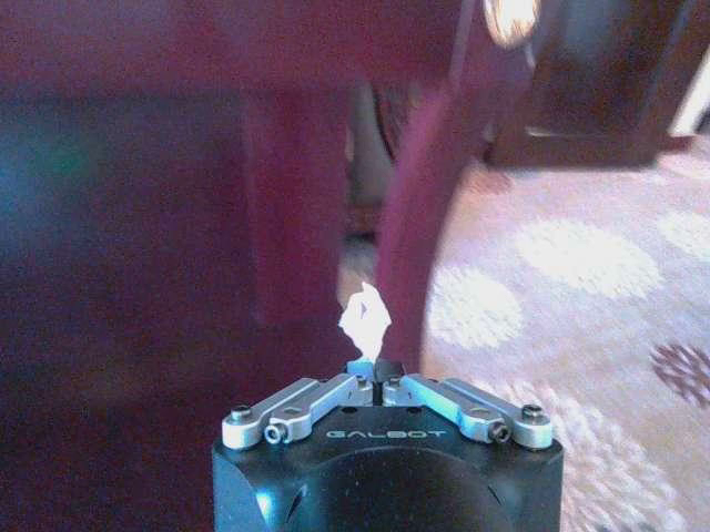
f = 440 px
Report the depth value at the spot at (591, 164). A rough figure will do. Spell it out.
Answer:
one hundred eighty-one centimetres
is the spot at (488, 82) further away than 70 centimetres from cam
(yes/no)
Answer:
no
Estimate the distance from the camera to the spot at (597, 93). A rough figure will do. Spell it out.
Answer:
one hundred sixty-seven centimetres
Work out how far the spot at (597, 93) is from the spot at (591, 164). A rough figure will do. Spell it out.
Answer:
twenty-nine centimetres
